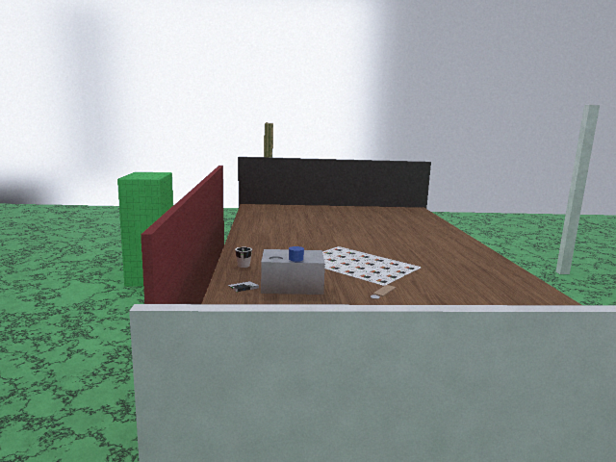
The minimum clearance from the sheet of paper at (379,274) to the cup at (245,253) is 14.0 centimeters.
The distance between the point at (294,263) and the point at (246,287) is 13.2 centimeters.
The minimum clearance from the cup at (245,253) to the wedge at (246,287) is 11.0 centimeters.
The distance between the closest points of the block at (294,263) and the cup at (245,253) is 9.2 centimeters.
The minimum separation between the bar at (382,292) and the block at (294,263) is 12.0 centimeters.
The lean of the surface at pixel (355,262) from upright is 90 degrees.
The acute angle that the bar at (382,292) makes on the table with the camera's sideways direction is 55 degrees.
